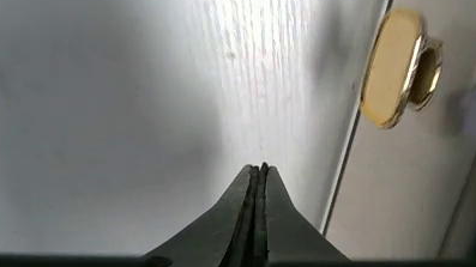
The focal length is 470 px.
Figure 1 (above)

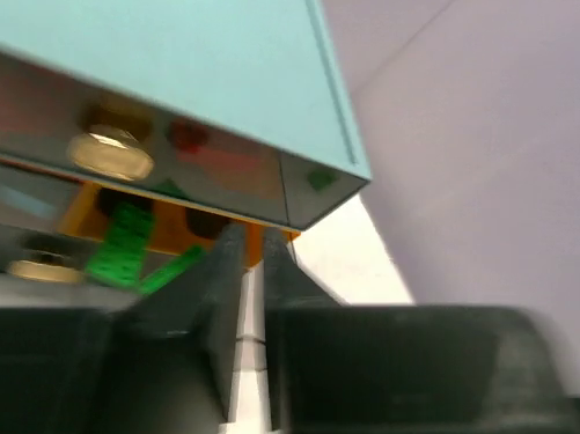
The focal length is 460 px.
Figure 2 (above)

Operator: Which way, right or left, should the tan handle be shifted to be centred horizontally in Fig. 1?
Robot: Left.
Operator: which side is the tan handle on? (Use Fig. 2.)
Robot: Left.
